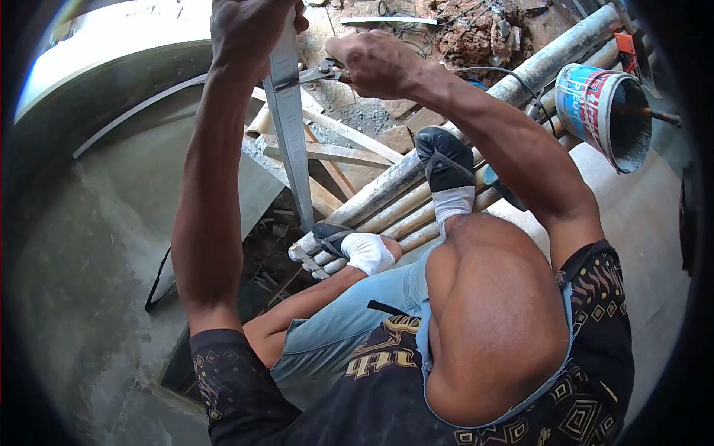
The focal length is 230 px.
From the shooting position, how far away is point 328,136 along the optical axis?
198.5 cm

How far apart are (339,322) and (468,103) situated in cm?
38.9

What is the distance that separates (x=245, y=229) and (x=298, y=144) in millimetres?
808

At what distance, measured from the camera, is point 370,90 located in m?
0.245

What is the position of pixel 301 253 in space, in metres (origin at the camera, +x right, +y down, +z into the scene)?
(-0.159, 0.117, 0.749)

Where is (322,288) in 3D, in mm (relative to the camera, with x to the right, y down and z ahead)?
(-56, 149, 471)

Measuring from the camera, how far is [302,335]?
356 mm

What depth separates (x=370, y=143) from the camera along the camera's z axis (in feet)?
3.480

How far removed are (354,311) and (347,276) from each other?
4.36 inches

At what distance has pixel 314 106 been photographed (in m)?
1.830

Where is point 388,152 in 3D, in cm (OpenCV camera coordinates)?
(19.4, -33.0, 108.9)

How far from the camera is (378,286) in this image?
17.23 inches

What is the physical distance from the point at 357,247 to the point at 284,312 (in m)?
0.250

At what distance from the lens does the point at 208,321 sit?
188 millimetres

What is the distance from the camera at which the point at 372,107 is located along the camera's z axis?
175.6 cm

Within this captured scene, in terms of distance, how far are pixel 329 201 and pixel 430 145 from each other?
37.0 cm

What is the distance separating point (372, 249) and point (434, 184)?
21.7cm

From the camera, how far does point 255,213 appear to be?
1136mm
